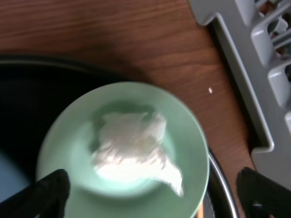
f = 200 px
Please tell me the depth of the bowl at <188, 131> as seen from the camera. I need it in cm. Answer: ~15.8 cm
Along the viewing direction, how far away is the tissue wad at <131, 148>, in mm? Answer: ~154 mm
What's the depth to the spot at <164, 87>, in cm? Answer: ~20.5 cm
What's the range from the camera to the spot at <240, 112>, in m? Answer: ~0.221 m
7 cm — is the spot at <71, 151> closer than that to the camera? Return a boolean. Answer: False
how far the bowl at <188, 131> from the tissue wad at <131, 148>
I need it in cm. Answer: ~4.8 cm
